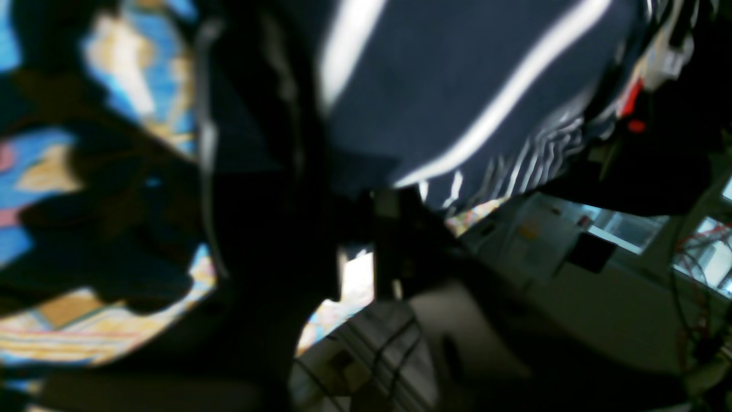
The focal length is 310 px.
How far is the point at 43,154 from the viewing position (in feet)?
0.240

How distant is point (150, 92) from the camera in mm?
81

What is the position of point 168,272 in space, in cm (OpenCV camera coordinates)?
(-7.1, 2.2, 10.8)

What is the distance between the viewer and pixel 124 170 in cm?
8.6

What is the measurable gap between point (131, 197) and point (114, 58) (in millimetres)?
38

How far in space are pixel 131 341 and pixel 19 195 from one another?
66 mm

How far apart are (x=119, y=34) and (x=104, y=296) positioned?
7.9 centimetres

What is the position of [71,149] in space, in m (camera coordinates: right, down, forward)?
(-0.075, -0.015, 0.076)

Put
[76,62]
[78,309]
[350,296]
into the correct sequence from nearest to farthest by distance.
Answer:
[76,62], [78,309], [350,296]

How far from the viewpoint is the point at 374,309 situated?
0.931ft

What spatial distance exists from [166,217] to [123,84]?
0.134 feet

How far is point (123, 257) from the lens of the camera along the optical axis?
0.097 metres

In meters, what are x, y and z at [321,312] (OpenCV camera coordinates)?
(-0.031, 0.063, 0.189)

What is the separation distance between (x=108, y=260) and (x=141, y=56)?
61 millimetres

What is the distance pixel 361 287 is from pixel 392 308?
0.292 ft

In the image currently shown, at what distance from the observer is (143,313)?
0.363 ft

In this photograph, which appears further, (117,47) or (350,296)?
(350,296)

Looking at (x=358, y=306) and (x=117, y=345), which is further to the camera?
(x=358, y=306)

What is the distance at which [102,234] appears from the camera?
0.295ft

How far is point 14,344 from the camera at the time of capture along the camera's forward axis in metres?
0.087

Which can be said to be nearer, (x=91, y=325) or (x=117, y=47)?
(x=117, y=47)

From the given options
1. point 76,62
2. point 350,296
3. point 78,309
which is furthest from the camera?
point 350,296

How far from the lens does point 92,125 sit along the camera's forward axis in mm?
77
